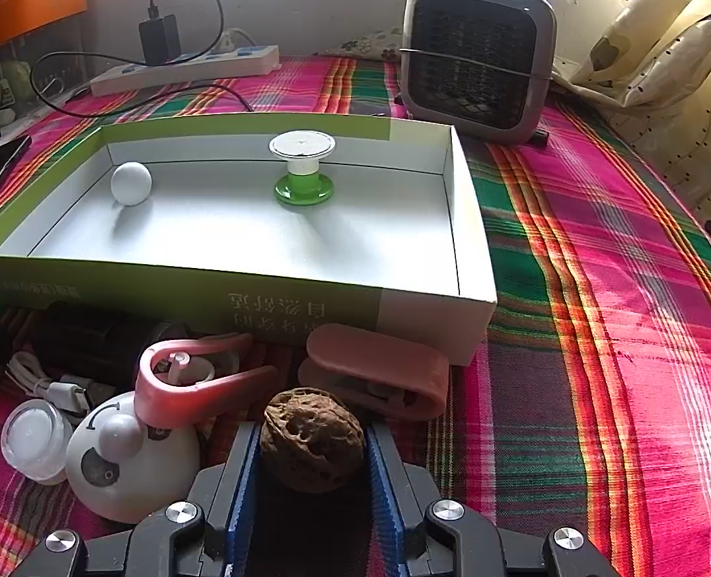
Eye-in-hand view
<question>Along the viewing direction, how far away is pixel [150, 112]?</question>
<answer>Approximately 34.4 centimeters.</answer>
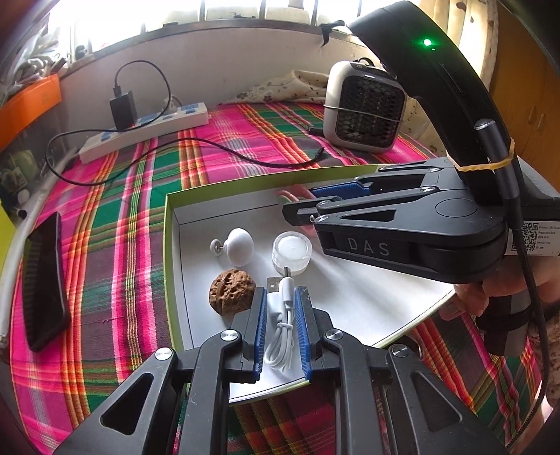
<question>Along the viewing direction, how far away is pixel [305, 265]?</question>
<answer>Approximately 14.7 centimeters.</answer>
